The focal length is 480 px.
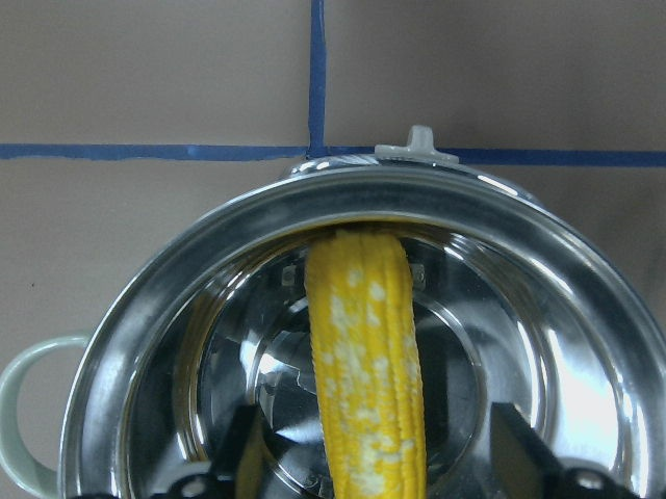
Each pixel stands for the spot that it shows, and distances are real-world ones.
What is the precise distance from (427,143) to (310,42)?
0.14 m

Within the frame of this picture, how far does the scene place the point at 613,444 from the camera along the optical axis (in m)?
0.20

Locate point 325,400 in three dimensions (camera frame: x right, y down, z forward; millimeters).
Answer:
(-5, 71, 230)

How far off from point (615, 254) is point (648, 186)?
1.82 inches

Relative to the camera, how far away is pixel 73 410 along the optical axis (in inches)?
7.09

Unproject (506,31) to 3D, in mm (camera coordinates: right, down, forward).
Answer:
(104, -135, 296)

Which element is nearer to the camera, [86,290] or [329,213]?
[329,213]

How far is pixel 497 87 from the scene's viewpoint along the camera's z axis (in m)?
0.30

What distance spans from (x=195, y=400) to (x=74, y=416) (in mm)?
69

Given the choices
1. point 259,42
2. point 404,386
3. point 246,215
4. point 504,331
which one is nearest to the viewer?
point 246,215

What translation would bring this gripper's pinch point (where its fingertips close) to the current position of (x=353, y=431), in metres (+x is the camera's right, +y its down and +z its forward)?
(-0.004, 0.026, 0.062)

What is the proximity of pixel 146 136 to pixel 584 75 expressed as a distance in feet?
0.90

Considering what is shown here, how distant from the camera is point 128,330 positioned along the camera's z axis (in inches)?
7.14

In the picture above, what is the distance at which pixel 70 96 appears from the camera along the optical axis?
0.30 meters

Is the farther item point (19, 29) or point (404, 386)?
point (19, 29)

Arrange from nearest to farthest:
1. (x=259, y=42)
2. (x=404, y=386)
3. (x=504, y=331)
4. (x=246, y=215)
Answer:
(x=246, y=215) < (x=404, y=386) < (x=504, y=331) < (x=259, y=42)

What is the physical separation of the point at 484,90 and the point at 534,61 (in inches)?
1.38

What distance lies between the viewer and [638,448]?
193mm

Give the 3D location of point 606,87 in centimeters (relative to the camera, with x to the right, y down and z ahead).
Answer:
(16.6, -10.1, 29.6)

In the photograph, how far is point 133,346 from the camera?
0.18m

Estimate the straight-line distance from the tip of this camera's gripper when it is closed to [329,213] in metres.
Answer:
0.08

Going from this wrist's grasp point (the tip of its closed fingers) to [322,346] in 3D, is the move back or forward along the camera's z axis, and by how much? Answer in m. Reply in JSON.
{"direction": "forward", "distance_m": 0.065}

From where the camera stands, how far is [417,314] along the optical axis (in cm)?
26.5

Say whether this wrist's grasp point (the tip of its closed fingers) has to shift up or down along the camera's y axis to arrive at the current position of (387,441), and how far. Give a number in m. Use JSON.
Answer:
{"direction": "down", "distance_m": 0.029}

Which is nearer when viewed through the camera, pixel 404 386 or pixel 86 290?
pixel 404 386

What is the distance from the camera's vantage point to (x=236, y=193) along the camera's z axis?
1.004 feet

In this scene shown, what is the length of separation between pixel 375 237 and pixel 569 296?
3.21 inches
